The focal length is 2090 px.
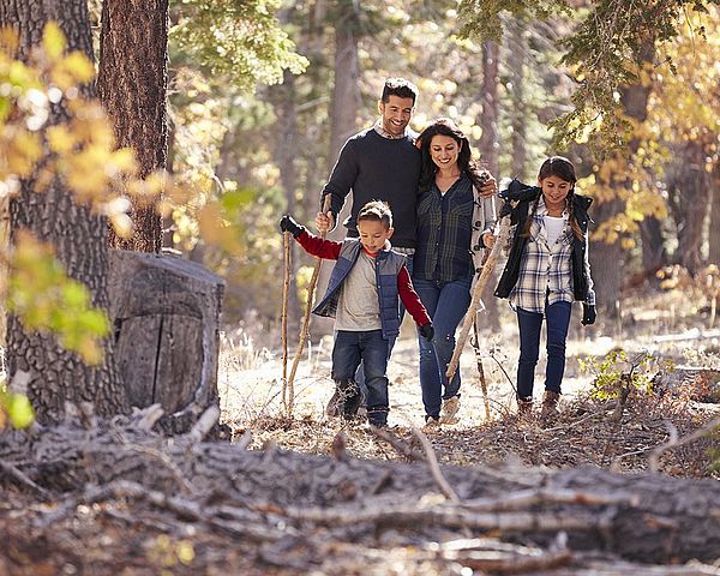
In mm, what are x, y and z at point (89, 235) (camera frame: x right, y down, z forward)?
(-1099, -212, 8487)

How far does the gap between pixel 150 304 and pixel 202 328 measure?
0.25 m

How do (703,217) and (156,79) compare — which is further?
(703,217)

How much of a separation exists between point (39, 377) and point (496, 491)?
208 centimetres

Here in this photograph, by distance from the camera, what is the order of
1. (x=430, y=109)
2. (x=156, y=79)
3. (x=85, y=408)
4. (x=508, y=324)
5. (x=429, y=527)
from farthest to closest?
1. (x=508, y=324)
2. (x=430, y=109)
3. (x=156, y=79)
4. (x=85, y=408)
5. (x=429, y=527)

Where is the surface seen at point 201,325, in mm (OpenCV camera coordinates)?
(-708, 168, 9295)

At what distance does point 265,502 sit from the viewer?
733 centimetres

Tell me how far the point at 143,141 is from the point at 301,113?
1110 inches

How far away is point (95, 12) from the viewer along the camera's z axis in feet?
67.2

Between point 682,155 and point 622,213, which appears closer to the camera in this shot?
point 622,213

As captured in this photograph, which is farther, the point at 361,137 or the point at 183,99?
the point at 183,99

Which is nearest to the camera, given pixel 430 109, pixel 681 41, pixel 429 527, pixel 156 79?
pixel 429 527

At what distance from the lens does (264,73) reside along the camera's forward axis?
19449 mm

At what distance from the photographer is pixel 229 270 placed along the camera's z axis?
49.5 m

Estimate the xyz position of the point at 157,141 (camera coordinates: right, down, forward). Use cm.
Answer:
(-129, -93, 1328)

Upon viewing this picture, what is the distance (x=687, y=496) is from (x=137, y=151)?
658 centimetres

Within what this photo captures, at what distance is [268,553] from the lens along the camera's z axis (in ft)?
21.4

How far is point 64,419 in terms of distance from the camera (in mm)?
8305

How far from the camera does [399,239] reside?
1370 centimetres

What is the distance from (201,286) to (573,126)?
6.23 meters

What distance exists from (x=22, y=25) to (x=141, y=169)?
15.6ft

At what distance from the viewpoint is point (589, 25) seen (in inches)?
557

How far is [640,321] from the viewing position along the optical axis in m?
34.1
